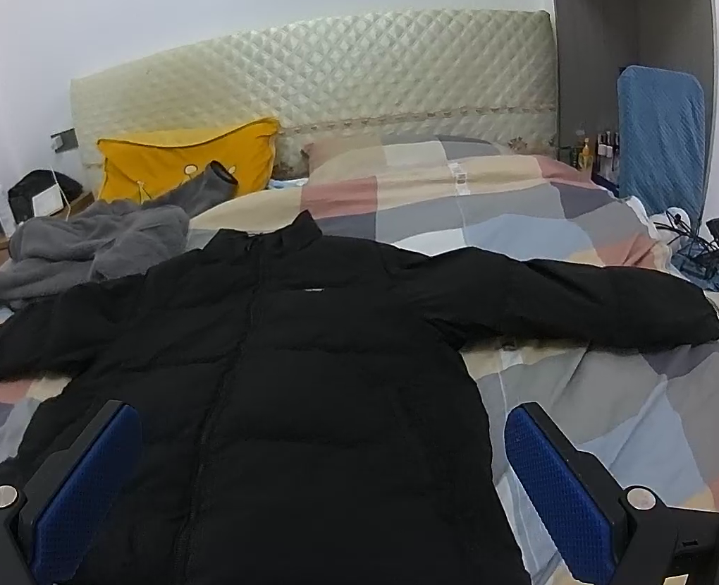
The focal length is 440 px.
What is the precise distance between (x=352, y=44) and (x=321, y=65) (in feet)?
0.401

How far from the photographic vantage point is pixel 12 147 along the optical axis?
53.80 inches

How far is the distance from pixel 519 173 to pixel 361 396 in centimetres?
81.6

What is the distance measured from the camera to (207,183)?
1.135 m

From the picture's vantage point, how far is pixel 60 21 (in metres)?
1.126

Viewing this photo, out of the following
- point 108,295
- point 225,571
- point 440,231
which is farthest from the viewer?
point 440,231

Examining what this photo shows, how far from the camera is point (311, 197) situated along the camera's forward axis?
1008 millimetres

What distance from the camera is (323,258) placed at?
28.23 inches

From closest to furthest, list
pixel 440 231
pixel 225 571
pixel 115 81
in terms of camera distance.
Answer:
pixel 225 571 → pixel 440 231 → pixel 115 81

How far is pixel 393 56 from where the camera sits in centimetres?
122.6

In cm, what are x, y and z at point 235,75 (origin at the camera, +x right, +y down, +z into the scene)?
(-39.4, -70.5, 124.4)

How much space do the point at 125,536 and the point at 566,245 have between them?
2.714 feet

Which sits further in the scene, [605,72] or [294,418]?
[605,72]

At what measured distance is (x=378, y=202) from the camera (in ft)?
3.278

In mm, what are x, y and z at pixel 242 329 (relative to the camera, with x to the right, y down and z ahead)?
(-162, 52, 585)

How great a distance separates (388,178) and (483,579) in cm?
93.3

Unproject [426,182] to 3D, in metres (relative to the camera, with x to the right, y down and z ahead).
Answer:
(0.169, -0.270, 1.042)

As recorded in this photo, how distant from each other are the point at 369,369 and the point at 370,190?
61.3 centimetres

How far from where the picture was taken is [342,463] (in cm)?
37.8

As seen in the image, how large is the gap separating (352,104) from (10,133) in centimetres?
149.2

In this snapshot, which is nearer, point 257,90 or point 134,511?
point 134,511

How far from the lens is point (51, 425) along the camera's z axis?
0.434 metres

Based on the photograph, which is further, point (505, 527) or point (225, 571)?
point (505, 527)
